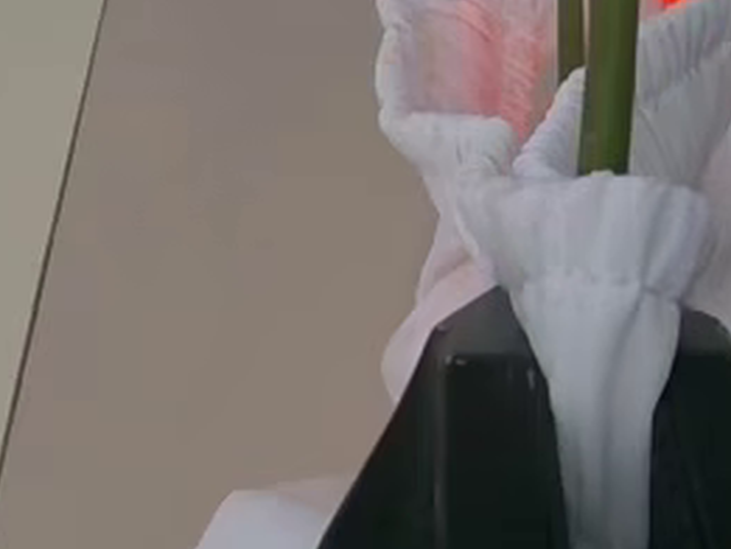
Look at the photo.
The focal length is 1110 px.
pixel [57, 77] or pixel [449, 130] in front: Pixel [449, 130]
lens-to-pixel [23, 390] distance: 0.332 m
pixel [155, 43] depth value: 0.385 m
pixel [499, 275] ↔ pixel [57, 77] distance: 0.347 m
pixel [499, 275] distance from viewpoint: 0.082 m
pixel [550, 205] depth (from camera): 0.078 m
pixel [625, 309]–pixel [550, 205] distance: 0.010 m
